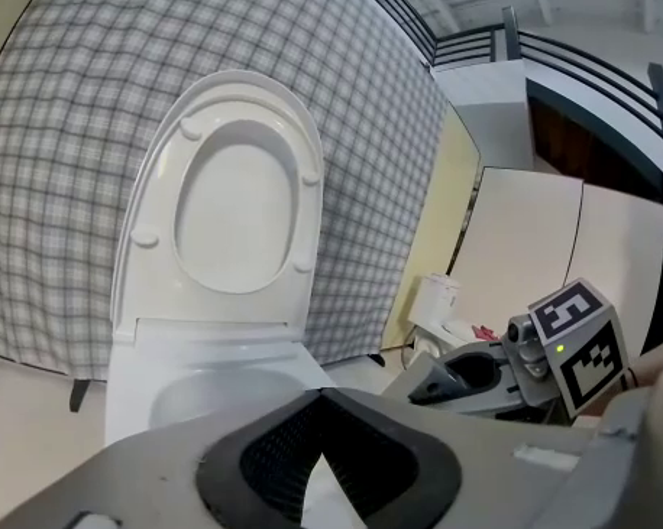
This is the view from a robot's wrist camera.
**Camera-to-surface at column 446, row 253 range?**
1607 millimeters.

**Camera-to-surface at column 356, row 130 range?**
772 millimeters.

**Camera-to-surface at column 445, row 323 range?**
1220 millimeters.

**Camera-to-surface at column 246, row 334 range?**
393 millimeters.

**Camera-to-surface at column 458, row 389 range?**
167 millimeters.

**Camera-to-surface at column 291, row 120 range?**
392 millimeters.

